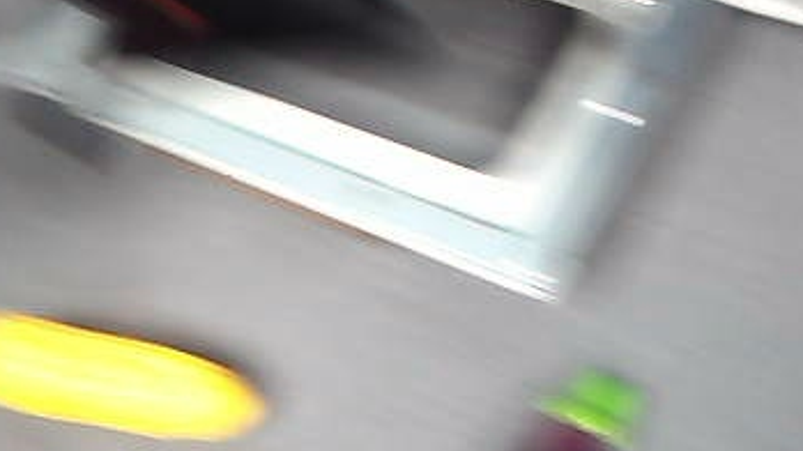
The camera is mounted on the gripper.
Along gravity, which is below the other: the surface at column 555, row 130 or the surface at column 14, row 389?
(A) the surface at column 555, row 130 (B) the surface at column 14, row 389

A

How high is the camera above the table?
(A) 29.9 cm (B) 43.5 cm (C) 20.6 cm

B

